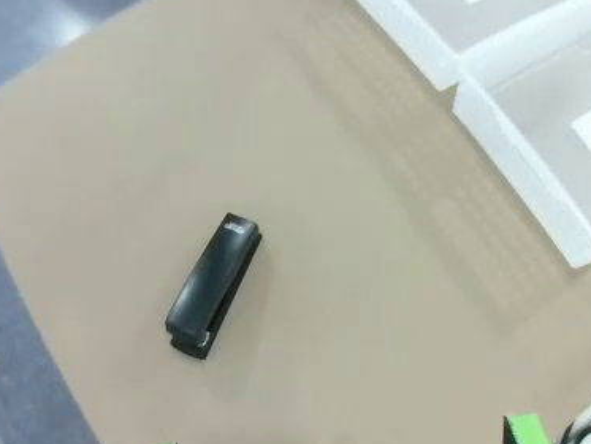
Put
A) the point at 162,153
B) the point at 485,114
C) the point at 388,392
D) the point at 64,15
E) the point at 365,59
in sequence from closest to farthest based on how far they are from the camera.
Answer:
the point at 388,392 → the point at 485,114 → the point at 162,153 → the point at 365,59 → the point at 64,15

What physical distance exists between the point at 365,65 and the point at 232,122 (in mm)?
146

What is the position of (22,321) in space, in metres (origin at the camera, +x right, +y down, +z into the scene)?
(-0.722, 0.249, 1.389)

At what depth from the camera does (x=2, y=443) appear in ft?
4.152

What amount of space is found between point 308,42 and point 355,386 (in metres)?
0.341

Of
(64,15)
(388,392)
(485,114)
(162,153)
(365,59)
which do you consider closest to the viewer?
(388,392)

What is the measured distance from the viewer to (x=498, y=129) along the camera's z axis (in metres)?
0.480

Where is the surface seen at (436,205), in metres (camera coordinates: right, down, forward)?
(0.127, -0.016, 0.511)

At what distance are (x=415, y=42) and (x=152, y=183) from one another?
28.0cm

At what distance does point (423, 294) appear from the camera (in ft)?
1.584

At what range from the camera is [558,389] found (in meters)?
0.453

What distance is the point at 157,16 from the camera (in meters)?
0.587

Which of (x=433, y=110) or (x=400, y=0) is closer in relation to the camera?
(x=400, y=0)

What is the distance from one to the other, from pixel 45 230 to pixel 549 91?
52.1 cm

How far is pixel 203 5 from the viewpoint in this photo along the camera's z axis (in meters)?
0.590

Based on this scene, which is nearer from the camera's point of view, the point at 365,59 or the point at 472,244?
the point at 472,244

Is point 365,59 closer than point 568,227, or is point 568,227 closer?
point 568,227

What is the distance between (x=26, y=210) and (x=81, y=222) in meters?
0.063

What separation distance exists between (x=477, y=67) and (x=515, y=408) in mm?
306

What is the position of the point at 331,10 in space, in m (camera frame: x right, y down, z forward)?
(0.039, -0.227, 0.587)

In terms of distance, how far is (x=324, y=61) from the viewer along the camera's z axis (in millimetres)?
564

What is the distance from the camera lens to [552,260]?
1.620ft

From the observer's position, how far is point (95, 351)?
46.5cm
